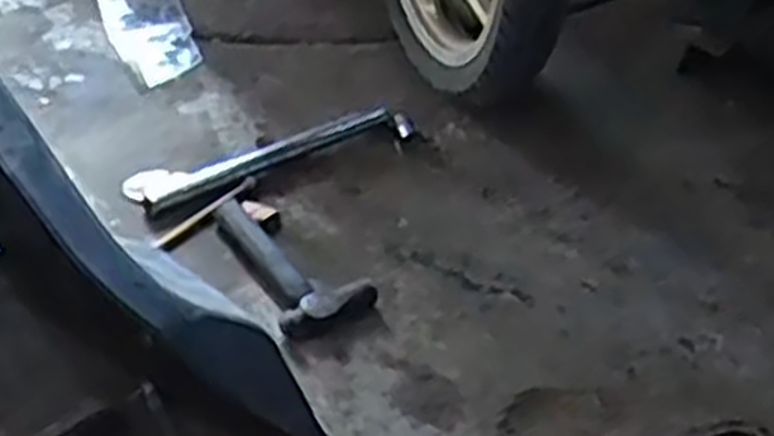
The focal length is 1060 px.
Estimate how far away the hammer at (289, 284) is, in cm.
114.5
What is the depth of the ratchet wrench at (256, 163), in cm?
127.1
